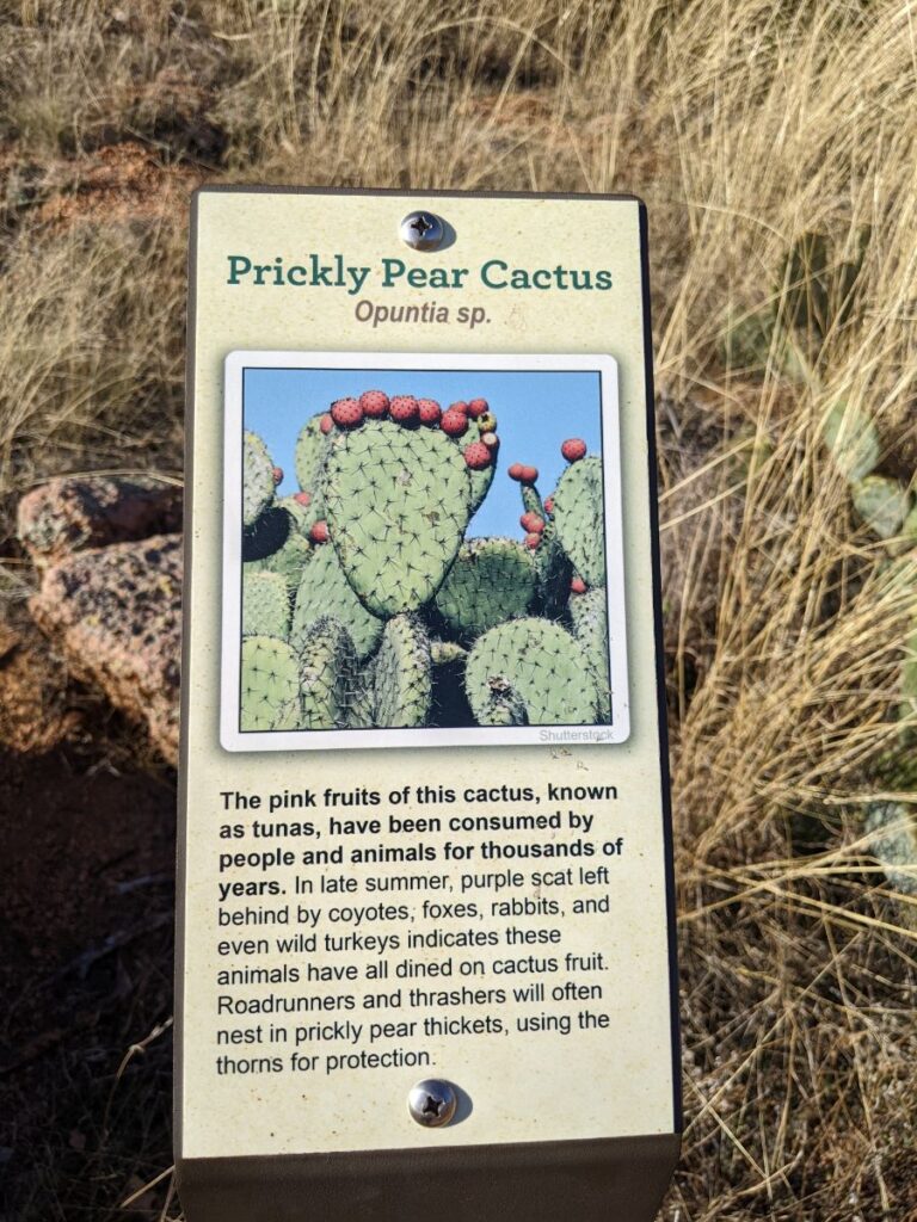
measured distance the reddish rock at column 122, row 627 to the small stone at column 94, row 513: 107 mm
the reddish rock at column 122, row 627 z-depth: 1103 mm
